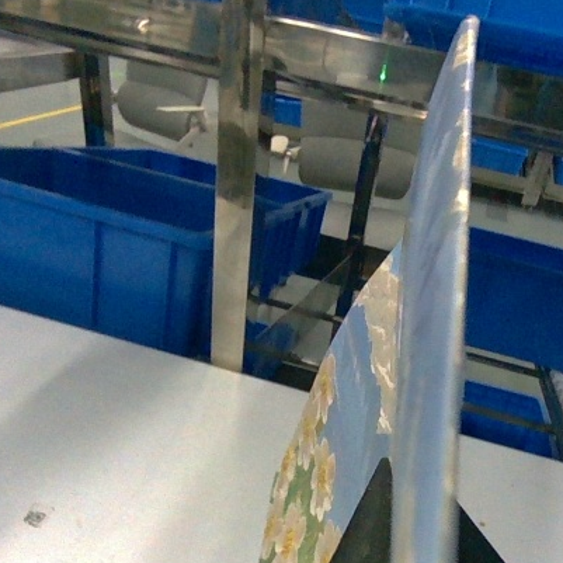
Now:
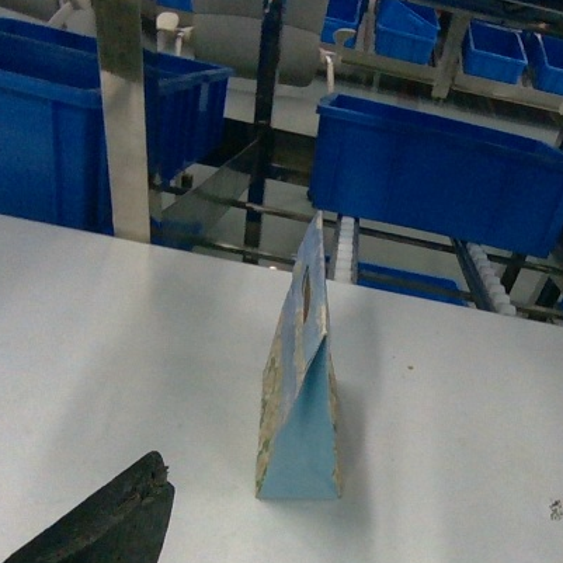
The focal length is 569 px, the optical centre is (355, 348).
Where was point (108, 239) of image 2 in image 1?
[205, 367]
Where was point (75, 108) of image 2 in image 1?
[190, 250]
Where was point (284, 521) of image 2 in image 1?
out of view
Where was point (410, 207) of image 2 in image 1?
[494, 332]
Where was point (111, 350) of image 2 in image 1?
[195, 483]
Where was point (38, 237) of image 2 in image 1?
[144, 363]
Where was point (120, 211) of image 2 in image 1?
[217, 340]
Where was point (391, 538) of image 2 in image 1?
out of view
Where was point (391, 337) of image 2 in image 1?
[464, 487]
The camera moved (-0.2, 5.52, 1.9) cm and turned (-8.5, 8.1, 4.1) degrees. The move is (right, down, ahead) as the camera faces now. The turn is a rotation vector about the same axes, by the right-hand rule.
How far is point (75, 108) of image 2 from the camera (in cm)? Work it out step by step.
Match in image 1: (190, 250)
Lens distortion: small
Corrected for the turn = (190, 250) rotated by (8.5, -8.1, -4.1) degrees = (80, 168)
Disparity in y = 168 - 108 = 60 px
Pixels from centre = 168 - 348 = -180 px
Depth = (focal length · move down - pixels from centre · move ahead) / disparity = (569 · 5.52 - (-180) · 1.9) / 60 = (3140.88 - (-342)) / 60 = 3482.88 / 60 = 58.0 cm
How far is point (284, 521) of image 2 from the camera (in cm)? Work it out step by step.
Match in image 1: out of view, so can't triangulate
Estimated depth ≈ 37.2 cm
